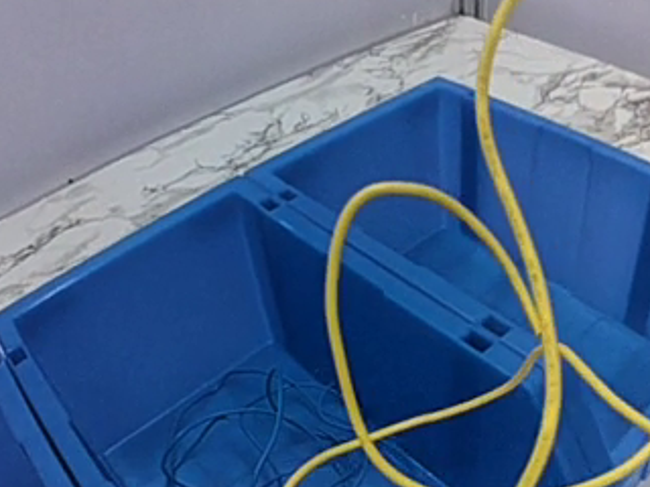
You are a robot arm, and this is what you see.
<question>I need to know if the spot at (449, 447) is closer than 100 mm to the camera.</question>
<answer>No</answer>
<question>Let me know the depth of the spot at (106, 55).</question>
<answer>Approximately 61.3 cm</answer>
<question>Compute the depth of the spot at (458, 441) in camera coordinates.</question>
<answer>Approximately 29.0 cm</answer>
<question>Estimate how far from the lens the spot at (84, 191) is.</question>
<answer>Approximately 60.0 cm</answer>
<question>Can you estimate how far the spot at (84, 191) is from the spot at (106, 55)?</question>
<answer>Approximately 12.9 cm</answer>
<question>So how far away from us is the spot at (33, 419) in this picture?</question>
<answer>Approximately 24.6 cm</answer>
